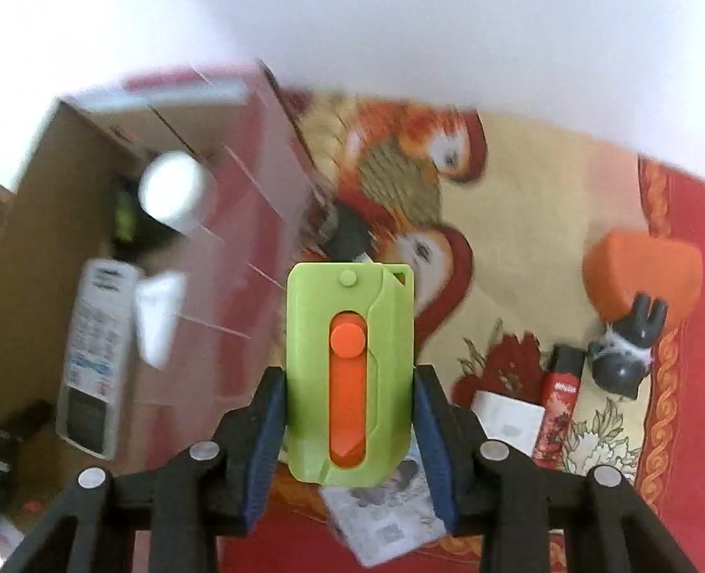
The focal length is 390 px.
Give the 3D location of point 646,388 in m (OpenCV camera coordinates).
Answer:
(0.227, 0.080, 0.232)

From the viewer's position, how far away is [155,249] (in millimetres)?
321

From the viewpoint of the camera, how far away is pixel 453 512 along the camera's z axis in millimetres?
66

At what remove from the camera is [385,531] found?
241 millimetres

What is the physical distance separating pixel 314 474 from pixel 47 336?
0.326 m

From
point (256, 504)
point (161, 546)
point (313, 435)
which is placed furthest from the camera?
point (313, 435)

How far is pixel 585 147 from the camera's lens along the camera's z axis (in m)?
0.281

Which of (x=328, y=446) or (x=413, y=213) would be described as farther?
(x=413, y=213)

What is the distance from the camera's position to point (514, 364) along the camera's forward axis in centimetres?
25.5

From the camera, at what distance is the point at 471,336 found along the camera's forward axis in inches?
10.41

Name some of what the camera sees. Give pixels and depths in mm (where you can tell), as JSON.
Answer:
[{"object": "cardboard box", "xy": [21, 244]}, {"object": "green box cutter", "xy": [351, 377], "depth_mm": 110}, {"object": "printed card", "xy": [382, 518], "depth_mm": 245}, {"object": "black car key", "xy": [349, 236], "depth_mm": 297}, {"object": "dark grey toy", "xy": [622, 351]}, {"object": "orange case", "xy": [643, 274]}]

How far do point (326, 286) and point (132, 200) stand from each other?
31.0cm

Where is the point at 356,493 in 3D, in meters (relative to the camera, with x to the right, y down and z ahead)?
(0.004, 0.148, 0.251)

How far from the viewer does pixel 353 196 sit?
11.99 inches

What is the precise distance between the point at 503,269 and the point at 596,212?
0.323ft

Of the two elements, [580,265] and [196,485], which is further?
[580,265]

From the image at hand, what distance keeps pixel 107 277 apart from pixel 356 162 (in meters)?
0.253

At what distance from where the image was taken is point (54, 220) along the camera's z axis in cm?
27.9
